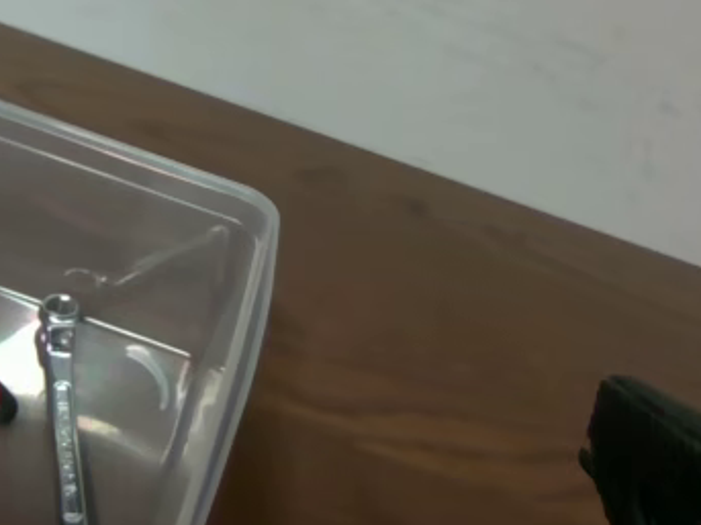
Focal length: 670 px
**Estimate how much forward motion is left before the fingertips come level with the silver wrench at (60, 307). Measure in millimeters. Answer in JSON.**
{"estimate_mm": 210}

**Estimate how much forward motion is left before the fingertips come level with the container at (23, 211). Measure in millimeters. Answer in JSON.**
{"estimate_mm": 212}

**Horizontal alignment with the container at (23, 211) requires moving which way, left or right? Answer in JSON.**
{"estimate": "left"}

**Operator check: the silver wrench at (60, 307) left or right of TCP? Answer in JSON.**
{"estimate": "left"}

